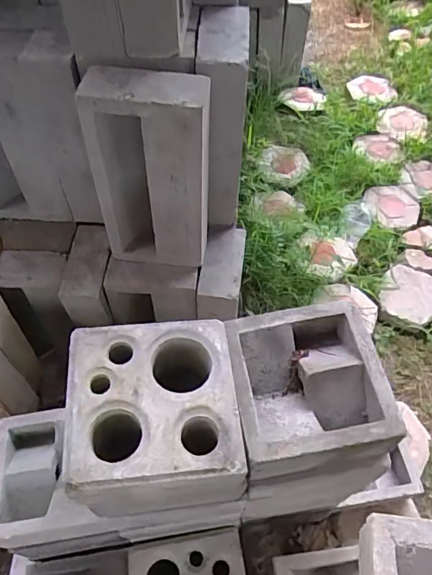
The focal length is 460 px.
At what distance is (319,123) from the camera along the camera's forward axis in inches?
66.36

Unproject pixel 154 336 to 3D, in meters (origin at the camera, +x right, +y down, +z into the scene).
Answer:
(-0.079, 0.063, 0.589)

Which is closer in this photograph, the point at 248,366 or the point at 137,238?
the point at 248,366

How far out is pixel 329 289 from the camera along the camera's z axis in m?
1.354

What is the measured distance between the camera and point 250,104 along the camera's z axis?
157.3 cm

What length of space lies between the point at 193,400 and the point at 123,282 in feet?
1.533

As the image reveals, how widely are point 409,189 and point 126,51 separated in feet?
3.883

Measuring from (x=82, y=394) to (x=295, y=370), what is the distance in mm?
295

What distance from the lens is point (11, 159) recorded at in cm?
91.8

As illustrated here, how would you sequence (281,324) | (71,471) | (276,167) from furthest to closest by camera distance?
1. (276,167)
2. (281,324)
3. (71,471)

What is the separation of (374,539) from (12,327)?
2.915 feet

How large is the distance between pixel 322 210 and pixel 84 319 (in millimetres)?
857

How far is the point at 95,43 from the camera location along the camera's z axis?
722 mm

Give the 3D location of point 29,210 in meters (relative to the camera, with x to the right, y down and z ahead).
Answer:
(-0.421, -0.173, 1.030)

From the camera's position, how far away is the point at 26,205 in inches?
40.07

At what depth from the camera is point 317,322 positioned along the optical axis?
25.77 inches

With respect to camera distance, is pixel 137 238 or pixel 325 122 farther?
pixel 325 122

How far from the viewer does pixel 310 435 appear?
1.850ft

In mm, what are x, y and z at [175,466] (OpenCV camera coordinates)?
(-44, 196, 499)

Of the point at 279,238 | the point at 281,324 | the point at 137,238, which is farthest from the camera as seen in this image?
the point at 279,238

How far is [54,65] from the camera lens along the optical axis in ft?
2.499

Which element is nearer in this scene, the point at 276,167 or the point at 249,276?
the point at 249,276

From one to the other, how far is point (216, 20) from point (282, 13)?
0.828 metres
